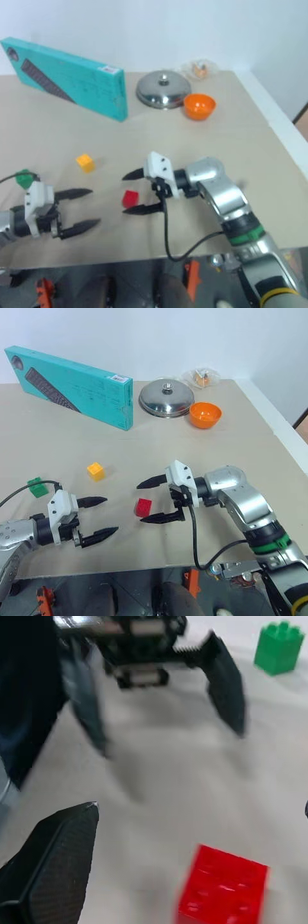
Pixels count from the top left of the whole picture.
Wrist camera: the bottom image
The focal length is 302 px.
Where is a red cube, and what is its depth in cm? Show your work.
Pixel: (223, 901)
Opposite edges: (182, 891), (260, 917)
Size in the image = √((260 - 182)² + (917 - 891)²) = 82 px
True size ≈ 3.0 cm
Distance from the camera = focal length × true size / size in the image = 302 × 3.0 / 82 = 11.0 cm
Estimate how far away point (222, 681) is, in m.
0.178
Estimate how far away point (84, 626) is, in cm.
16.5
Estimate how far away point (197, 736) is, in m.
0.223
